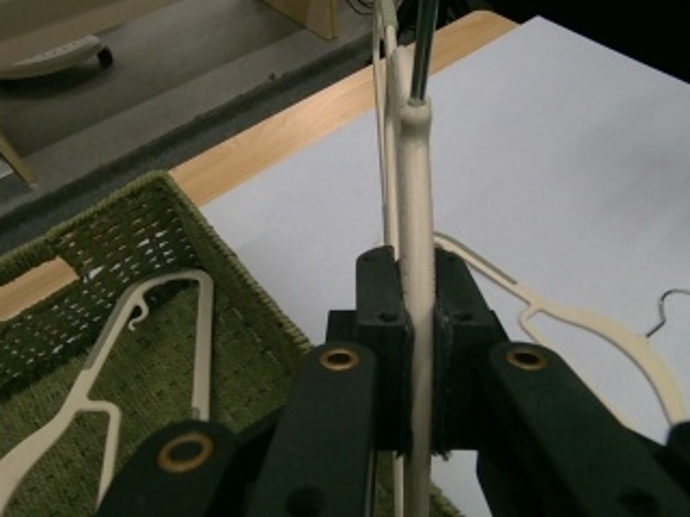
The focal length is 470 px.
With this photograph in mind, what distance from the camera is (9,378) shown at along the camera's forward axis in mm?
374

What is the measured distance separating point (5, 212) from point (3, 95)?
594 mm

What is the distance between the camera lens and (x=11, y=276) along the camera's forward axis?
31.8 centimetres

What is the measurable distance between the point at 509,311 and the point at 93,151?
1462mm

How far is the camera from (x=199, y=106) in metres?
1.589

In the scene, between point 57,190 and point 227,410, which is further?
point 57,190

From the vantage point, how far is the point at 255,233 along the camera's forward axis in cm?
46.8

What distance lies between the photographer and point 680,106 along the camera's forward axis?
22.06 inches

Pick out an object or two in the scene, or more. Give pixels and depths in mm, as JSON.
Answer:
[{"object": "basket", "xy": [115, 259], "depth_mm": 370}]

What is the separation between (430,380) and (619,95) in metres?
0.638

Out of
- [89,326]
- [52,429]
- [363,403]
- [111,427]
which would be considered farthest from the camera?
[89,326]

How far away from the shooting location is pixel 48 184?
139.4cm

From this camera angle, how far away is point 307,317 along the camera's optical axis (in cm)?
41.0

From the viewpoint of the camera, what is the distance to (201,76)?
1.686 m

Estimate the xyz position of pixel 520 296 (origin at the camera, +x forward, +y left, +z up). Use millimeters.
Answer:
(413, -157, -34)

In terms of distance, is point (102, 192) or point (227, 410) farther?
point (102, 192)

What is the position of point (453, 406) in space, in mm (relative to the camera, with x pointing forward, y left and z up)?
(80, -19, -25)

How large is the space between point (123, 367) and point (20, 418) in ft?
0.261
